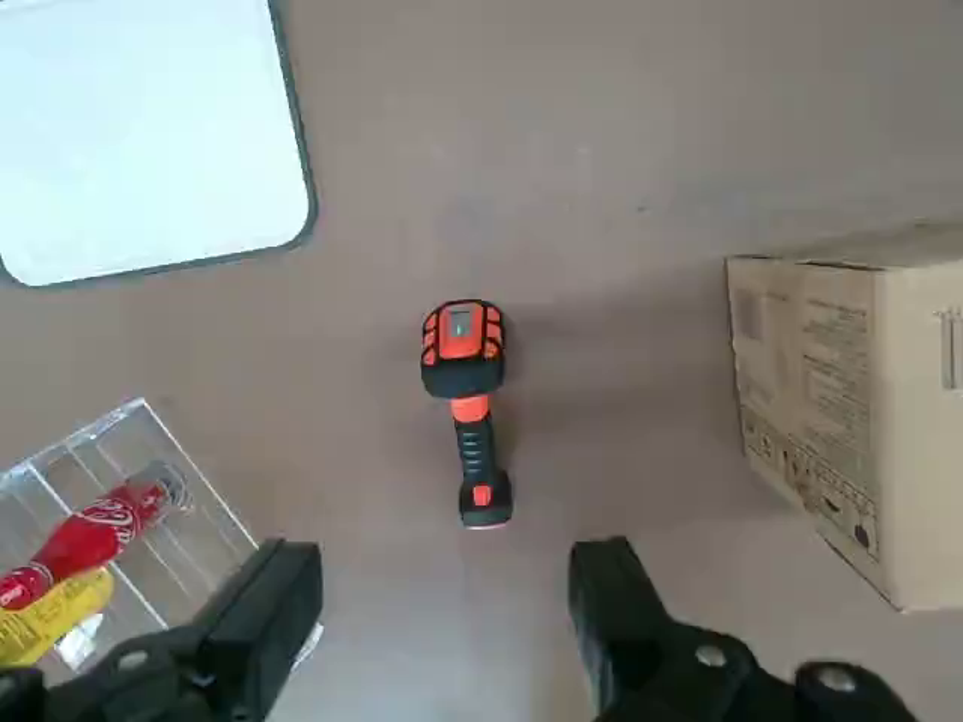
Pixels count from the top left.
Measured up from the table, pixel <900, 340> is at 23 cm.
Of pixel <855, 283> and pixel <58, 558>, pixel <58, 558> is lower.
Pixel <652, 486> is 0 cm above the table.
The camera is 54 cm above the table.
